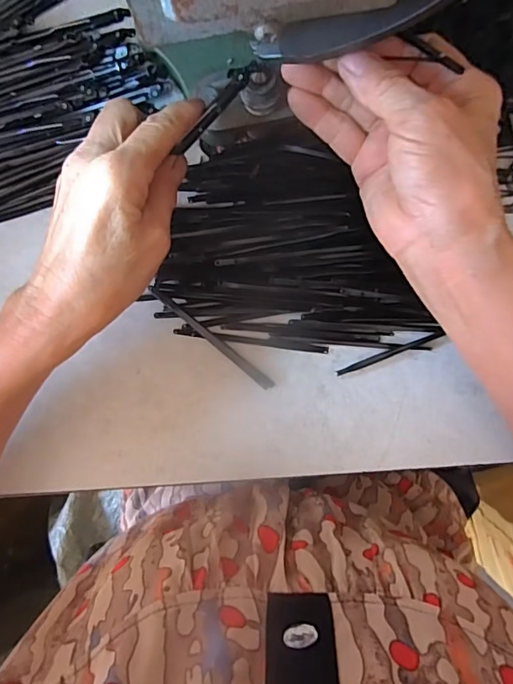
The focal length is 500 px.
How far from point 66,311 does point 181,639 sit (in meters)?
0.157

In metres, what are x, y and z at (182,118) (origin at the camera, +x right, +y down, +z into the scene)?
(-0.037, -0.110, 0.242)

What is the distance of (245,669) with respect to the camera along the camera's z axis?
0.682ft

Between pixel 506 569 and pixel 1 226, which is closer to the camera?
pixel 1 226

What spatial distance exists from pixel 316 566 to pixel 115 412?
0.157 metres

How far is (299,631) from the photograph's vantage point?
22.1cm

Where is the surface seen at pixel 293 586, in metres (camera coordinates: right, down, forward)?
(0.017, 0.122, 0.252)

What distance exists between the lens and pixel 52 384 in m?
0.321

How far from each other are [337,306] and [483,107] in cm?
12.8

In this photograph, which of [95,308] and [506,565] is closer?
[95,308]

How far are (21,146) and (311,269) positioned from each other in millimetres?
207

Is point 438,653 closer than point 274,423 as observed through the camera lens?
Yes

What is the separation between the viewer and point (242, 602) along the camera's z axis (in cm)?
23.9

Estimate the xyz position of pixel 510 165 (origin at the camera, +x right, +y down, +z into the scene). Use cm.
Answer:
(15.4, -10.8, 31.9)

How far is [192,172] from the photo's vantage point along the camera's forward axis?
32.3 centimetres

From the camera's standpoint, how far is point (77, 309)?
0.715ft

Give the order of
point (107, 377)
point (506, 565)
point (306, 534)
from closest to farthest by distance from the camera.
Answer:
point (306, 534)
point (107, 377)
point (506, 565)

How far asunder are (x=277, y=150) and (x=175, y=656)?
0.280 meters

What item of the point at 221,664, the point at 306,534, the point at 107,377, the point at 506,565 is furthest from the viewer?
the point at 506,565

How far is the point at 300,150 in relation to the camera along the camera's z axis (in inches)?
12.29

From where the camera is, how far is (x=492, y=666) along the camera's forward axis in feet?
0.707

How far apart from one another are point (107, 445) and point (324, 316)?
0.167 meters

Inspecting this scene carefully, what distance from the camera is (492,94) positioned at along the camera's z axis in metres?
0.237
